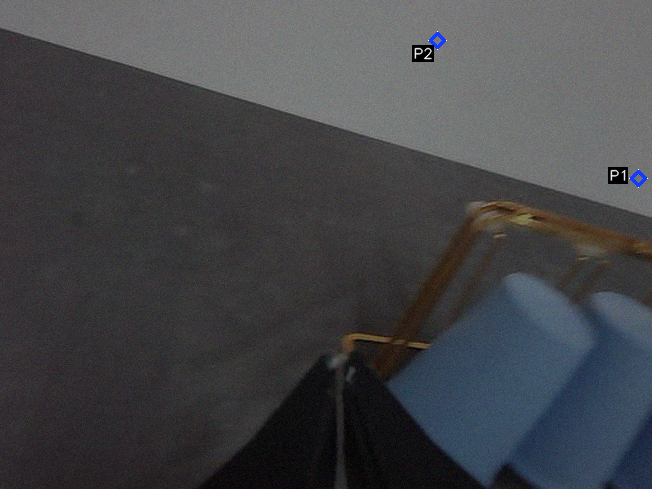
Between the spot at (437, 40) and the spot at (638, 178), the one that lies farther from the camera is the spot at (638, 178).
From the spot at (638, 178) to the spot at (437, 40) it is 405 millimeters.
